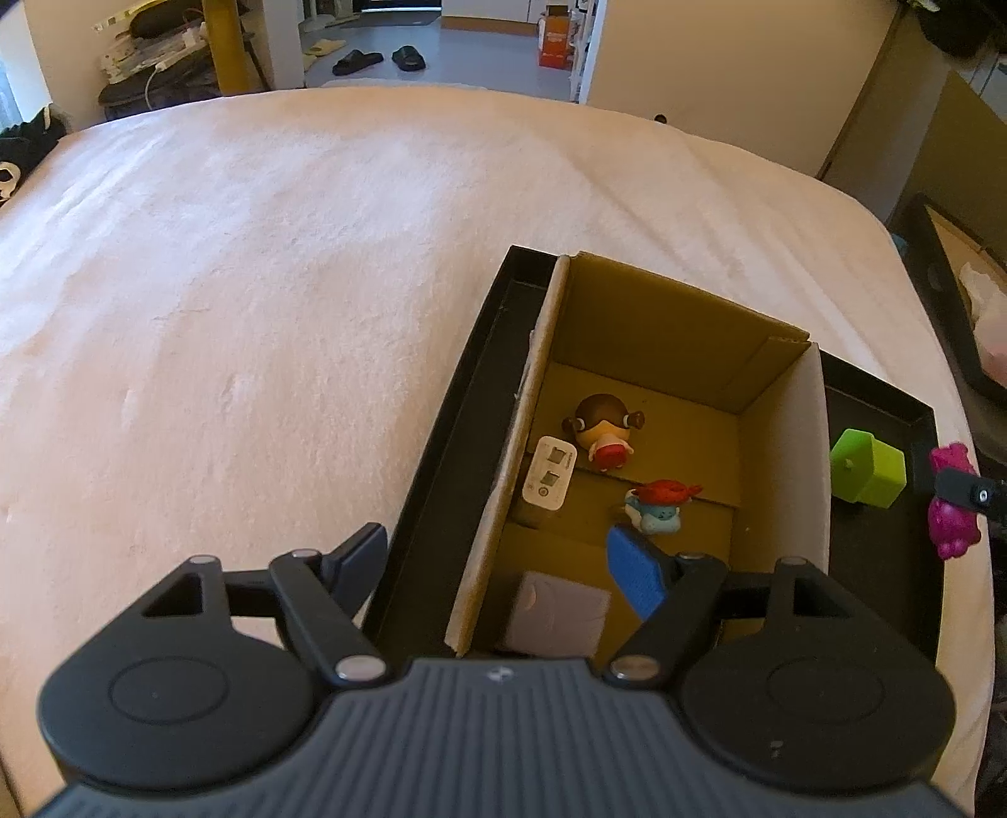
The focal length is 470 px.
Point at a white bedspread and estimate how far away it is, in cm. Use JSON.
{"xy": [243, 294], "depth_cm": 32.9}
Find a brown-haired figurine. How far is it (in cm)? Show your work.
Pixel: (603, 421)
Opposite edges: (577, 405), (633, 450)
Span in the image = √((633 - 577)² + (450 - 405)²) = 72 px
Physical span ≈ 4.1 cm
Distance from the camera = focal length × physical span / span in the image = 470 × 4.1 / 72 = 26.8 cm
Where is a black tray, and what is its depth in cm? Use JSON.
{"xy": [882, 555], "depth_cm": 26.3}
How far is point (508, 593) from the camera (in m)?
0.235
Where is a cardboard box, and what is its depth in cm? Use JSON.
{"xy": [725, 382], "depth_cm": 27.2}
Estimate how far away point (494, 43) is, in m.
1.821
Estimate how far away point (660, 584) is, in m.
0.098
